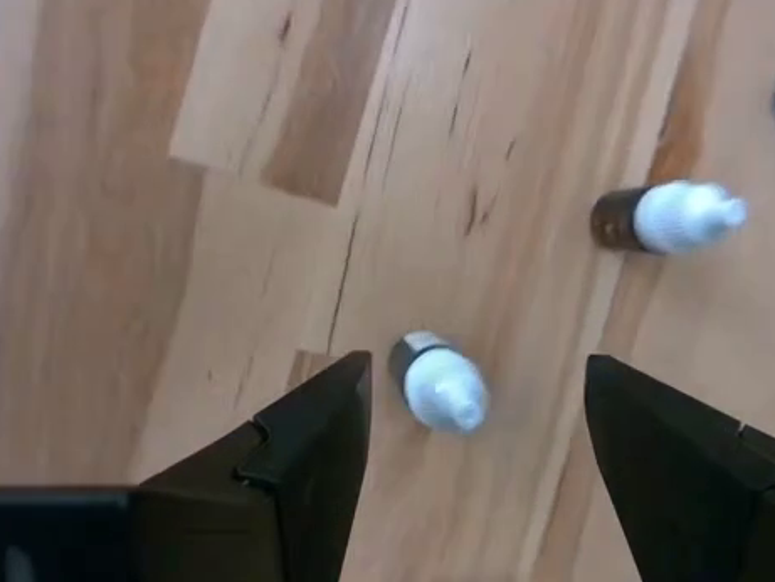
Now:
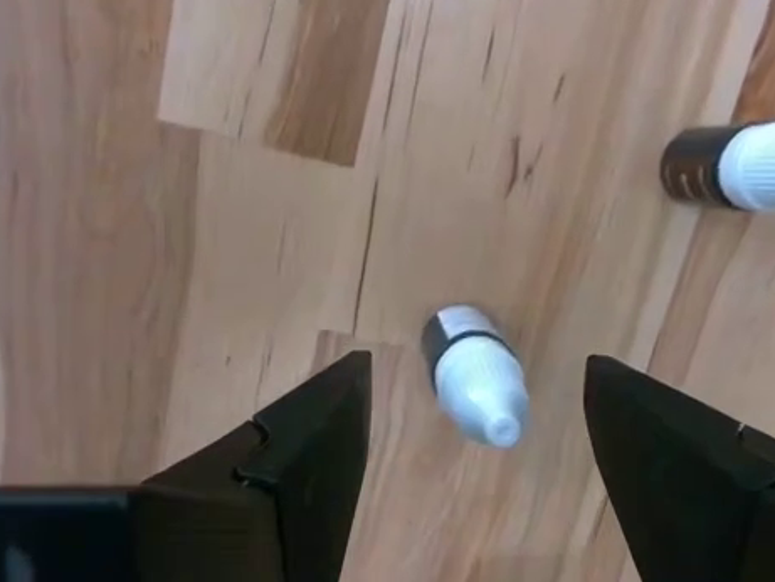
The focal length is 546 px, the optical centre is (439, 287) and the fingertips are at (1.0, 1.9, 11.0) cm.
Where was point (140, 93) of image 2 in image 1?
[156, 134]
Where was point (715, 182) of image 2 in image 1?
[632, 229]
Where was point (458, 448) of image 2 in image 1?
[419, 463]
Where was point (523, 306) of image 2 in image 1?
[478, 334]
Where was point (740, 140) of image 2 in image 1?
[651, 195]
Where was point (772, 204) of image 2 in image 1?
[677, 244]
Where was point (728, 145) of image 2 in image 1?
[642, 199]
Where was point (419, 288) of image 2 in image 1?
[389, 313]
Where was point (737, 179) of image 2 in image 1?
[649, 225]
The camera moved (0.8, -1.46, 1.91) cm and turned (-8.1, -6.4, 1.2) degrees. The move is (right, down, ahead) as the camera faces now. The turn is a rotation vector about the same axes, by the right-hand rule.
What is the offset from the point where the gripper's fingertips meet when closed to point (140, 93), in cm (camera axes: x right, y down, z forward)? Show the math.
In image 1: (156, 134)
Lens distortion: small
Corrected for the turn = (156, 134) rotated by (8.1, 6.4, -1.2) degrees = (214, 63)
Parallax in x = 214 - 140 = 74 px
Pixels from centre = 214 - 439 = -225 px
Depth = (focal length * move right - pixels from centre * move ahead) / parallax = (546 * 0.8 - (-225) * 1.91) / 74 = (436.8 - (-429.75)) / 74 = 866.55 / 74 = 11.7 cm
Right of the camera = (x - centre x) * depth / focal length = (140 - 439) * 11.7 / 546 = -6.4 cm
Down from the camera = (y - centre y) * depth / focal length = (93 - 287) * 11.7 / 546 = -4.2 cm
From the fingertips = (right, down, depth) - fingertips = (-6.4, -4.2, 11.7) - (1.0, 1.9, 11.0) = (-7.4, -6.1, 0.7) cm
Would closing now pinch that exact spot? no
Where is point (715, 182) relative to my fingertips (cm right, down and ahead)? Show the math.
In image 1: (632, 229)
Lens distortion: small
Corrected for the turn = (632, 229) rotated by (8.1, 6.4, -1.2) degrees = (708, 139)
Parallax in y = 139 - 182 = -43 px
Pixels from centre = 139 - 287 = -148 px
Depth = (focal length * move down - pixels from centre * move ahead) / parallax = (546 * (-1.46) - (-148) * 1.91) / (-43) = (-797.16 - (-282.68)) / (-43) = -514.48 / (-43) = 12.0 cm
Right of the camera = (x - centre x) * depth / focal length = (715 - 439) * 12.0 / 546 = 6.1 cm
Down from the camera = (y - centre y) * depth / focal length = (182 - 287) * 12.0 / 546 = -2.3 cm
From the fingertips = (right, down, depth) - fingertips = (6.1, -2.3, 12.0) - (1.0, 1.9, 11.0) = (5.1, -4.2, 1.0) cm
Would closing now pinch that exact spot? no
